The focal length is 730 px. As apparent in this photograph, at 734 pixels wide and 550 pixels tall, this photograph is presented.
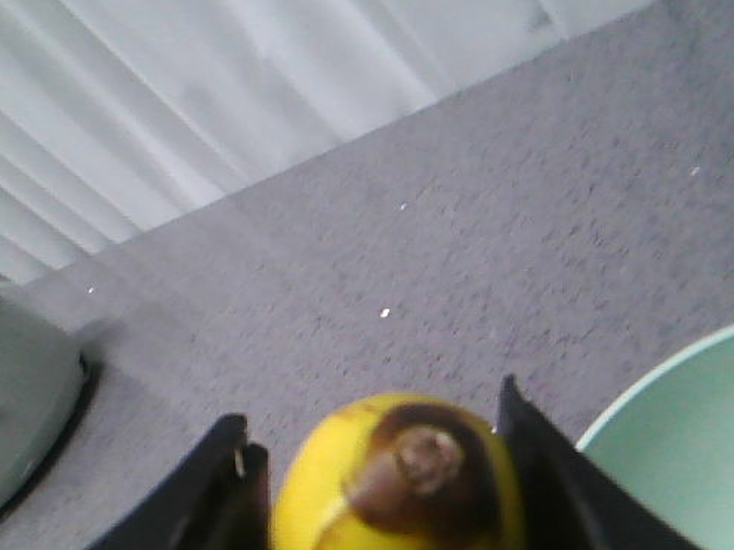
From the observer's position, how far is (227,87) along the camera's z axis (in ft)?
2.545

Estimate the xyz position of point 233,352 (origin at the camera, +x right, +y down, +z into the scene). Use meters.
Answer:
(-0.124, 0.072, 0.674)

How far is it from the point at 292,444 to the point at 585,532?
47.0 centimetres

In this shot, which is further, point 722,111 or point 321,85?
point 321,85

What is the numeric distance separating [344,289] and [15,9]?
48.7cm

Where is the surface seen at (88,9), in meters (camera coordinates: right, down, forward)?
(-0.282, -0.269, 0.738)

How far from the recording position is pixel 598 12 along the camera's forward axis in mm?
590

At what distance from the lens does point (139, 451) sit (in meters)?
0.671

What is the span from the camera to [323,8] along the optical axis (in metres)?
0.665

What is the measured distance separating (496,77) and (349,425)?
0.614 meters

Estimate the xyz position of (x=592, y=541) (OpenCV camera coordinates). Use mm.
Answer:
(22, 26, 73)

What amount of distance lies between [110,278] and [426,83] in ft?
1.915

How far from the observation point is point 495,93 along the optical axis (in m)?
0.648

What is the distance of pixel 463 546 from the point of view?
0.257ft

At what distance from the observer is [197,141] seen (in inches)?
33.96

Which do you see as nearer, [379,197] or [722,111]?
[722,111]

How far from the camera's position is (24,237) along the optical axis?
1219 mm

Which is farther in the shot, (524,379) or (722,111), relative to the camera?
(722,111)

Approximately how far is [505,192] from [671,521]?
321 millimetres

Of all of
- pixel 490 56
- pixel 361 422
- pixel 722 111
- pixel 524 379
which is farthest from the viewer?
pixel 490 56

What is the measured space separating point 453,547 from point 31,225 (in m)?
1.232

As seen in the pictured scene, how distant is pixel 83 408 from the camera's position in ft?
2.675

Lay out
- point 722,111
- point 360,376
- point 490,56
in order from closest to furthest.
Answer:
1. point 722,111
2. point 360,376
3. point 490,56
